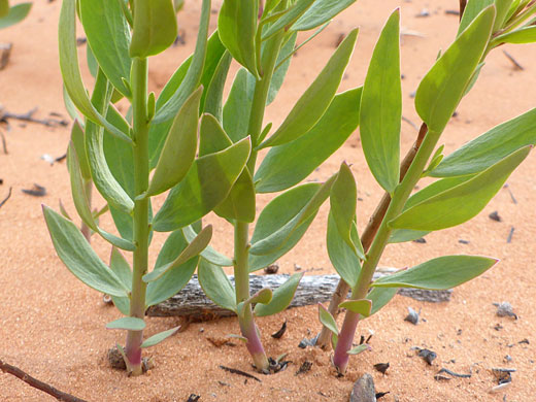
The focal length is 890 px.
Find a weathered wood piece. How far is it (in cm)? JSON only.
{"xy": [303, 297], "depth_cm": 34.0}
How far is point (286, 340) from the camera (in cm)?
32.1
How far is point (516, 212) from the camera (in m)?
0.43
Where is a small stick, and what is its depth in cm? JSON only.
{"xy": [239, 372], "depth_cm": 29.6}
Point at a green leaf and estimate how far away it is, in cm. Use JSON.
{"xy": [382, 107], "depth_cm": 25.7}
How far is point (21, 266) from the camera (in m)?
0.37
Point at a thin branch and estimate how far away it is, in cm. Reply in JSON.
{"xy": [368, 238], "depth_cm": 29.3}
